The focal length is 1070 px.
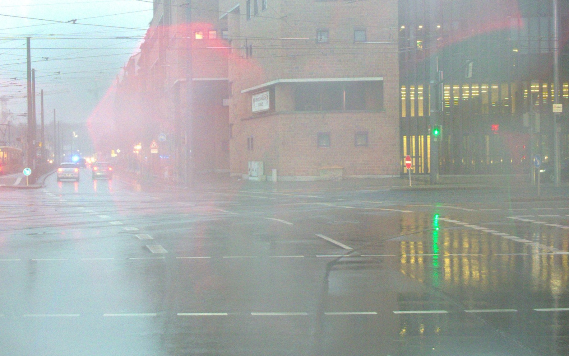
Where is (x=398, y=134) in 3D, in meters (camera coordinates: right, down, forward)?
(7.34, -2.79, 68.37)

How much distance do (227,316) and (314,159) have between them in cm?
5872

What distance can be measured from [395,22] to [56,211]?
24.7 metres

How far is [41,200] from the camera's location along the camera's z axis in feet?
194

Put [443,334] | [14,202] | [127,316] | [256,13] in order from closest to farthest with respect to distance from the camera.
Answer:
[443,334] → [127,316] → [14,202] → [256,13]

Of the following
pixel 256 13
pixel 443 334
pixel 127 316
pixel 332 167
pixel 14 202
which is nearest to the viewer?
pixel 443 334

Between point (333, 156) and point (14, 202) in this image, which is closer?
point (14, 202)

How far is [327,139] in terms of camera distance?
68.8m

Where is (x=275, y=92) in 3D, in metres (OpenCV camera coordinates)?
(-0.62, -5.78, 72.95)

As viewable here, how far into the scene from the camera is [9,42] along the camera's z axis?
1305 cm

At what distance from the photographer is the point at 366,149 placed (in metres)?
68.5

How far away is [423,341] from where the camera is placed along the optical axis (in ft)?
28.3

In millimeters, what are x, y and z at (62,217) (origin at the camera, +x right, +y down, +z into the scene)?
(-12350, 2174, 59378)

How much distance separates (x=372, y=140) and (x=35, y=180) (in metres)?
22.4

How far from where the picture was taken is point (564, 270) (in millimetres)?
43988

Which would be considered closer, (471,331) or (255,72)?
(471,331)

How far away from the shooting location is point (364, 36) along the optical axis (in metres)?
68.6

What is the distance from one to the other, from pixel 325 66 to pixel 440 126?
11.0 m

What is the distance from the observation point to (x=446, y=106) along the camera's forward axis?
60.3m

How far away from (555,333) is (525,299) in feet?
5.80

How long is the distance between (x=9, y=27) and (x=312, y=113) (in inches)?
2198

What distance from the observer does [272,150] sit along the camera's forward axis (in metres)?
73.6

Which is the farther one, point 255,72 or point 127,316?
point 255,72
